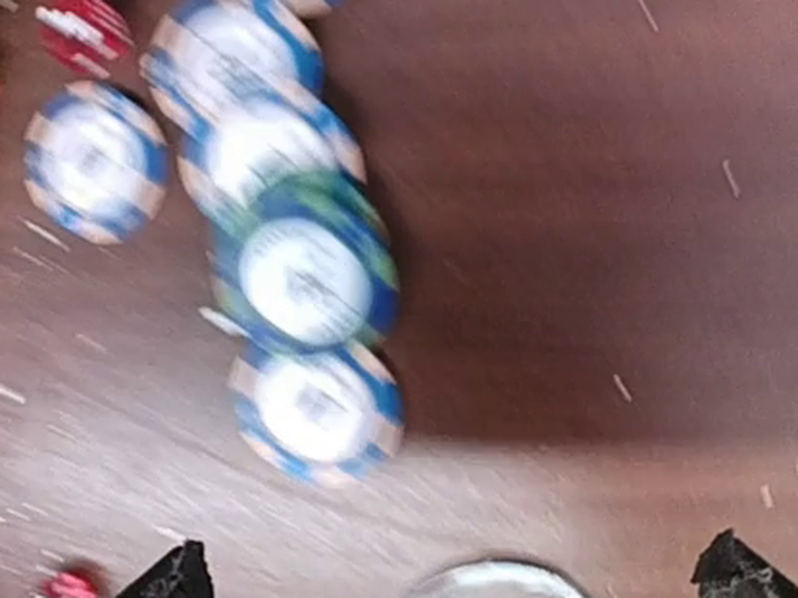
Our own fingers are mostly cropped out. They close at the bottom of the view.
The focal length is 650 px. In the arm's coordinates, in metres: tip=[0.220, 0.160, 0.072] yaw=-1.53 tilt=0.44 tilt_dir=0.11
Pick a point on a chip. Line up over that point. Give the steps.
Chip: at (97, 150)
Going straight down, the gripper lands at: (464, 464)
Gap right in the picture ≈ -0.095 m
Gap up in the picture ≈ 0.081 m
Picture right, in the arm's axes = (cos(yaw), sin(yaw)) = (cos(-1.53), sin(-1.53)) = (0.041, -0.999)
Picture up, in the arm's axes = (-sin(yaw), cos(yaw)) = (0.999, 0.041)
Move = gap right × picture right + gap up × picture up = -0.095 × (0.041, -0.999) + 0.081 × (0.999, 0.041) = (0.077, 0.098) m
Goal = tip + move = (0.220, 0.160) + (0.077, 0.098) = (0.297, 0.258) m
Length of the move = √(0.077² + 0.098²) = 0.125 m
Lined up before moving (within 0.02 m)? 0.125 ≥ 0.02, so no
